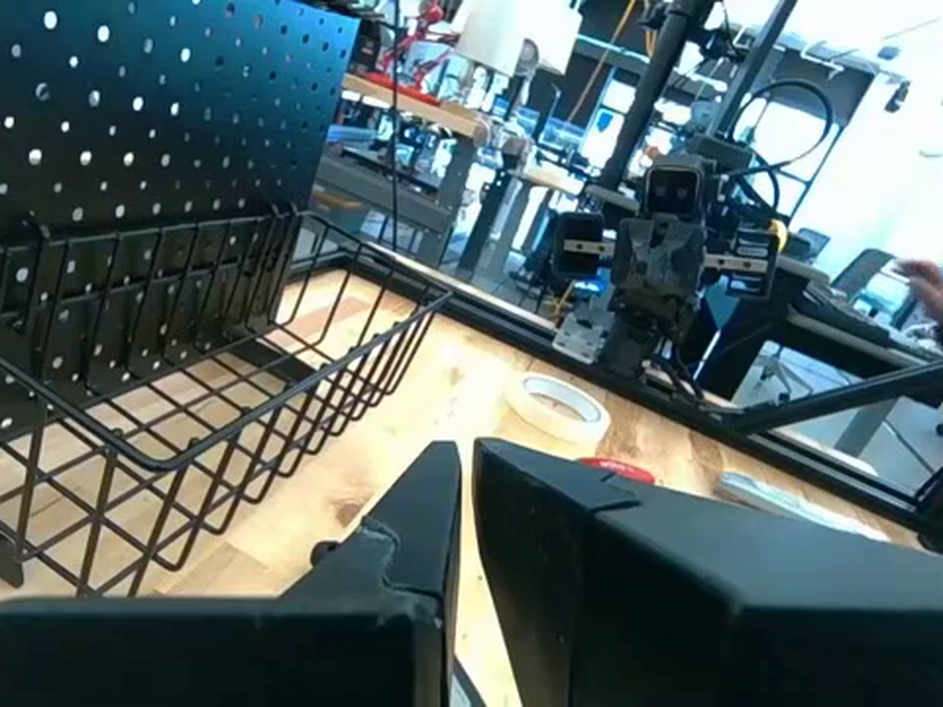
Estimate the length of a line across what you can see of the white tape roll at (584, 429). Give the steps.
Physical span ≈ 9.3 cm
Opposite edges: (512, 385), (603, 431)
Span in the image = √((603 − 512)² + (431 − 385)²) = 102 px
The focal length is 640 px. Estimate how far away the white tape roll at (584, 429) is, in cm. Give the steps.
Distance from the camera = focal length × physical span ÷ span in the image = 640 × 9.3 ÷ 102 = 58.4 cm
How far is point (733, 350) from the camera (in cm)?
120.0
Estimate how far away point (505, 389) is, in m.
0.61
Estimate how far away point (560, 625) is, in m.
0.07
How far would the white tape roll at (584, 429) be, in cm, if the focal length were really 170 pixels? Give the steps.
Distance from the camera = focal length × physical span ÷ span in the image = 170 × 9.3 ÷ 102 = 15.5 cm
